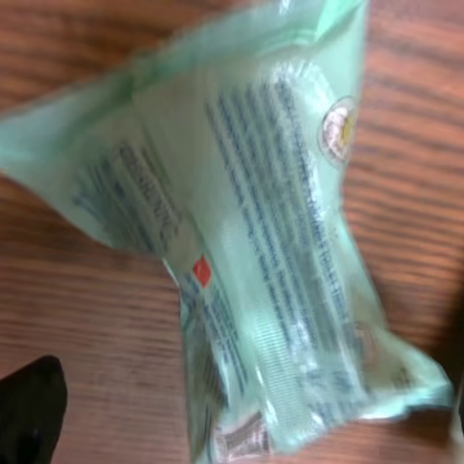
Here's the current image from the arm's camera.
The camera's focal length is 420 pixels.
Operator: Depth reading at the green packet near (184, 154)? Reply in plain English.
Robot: The camera is separated from the green packet near (184, 154) by 8.3 centimeters.
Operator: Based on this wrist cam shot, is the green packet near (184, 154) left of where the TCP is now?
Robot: yep
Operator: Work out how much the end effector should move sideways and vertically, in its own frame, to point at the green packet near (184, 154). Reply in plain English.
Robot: To line the gripper up with the green packet near (184, 154) in its own frame, it should move 1.3 centimeters to the left and 5.0 centimeters up.
